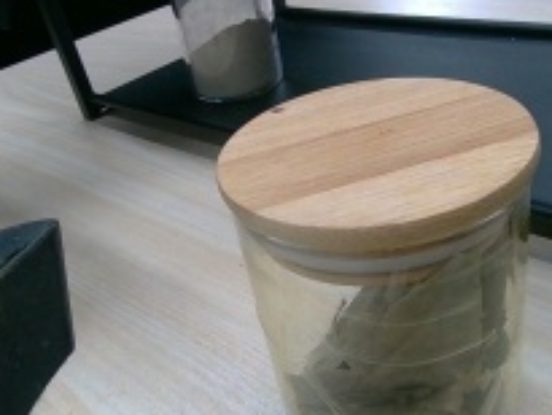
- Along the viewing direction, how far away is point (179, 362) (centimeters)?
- 20.4 centimetres
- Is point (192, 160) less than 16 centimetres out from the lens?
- no
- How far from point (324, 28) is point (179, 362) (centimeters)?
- 36.2 centimetres
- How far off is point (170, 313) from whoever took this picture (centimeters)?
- 22.7 centimetres
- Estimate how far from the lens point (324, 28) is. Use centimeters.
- 49.3 centimetres
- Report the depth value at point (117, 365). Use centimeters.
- 20.8 centimetres
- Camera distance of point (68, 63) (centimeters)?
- 39.1 centimetres
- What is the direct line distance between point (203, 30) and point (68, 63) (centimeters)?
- 9.8 centimetres
